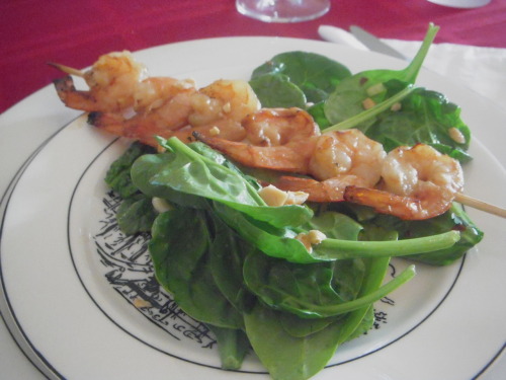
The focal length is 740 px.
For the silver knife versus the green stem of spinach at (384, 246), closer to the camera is the green stem of spinach.
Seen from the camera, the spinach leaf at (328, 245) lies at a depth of 11.6 in.
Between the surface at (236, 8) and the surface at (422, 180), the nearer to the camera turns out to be the surface at (422, 180).
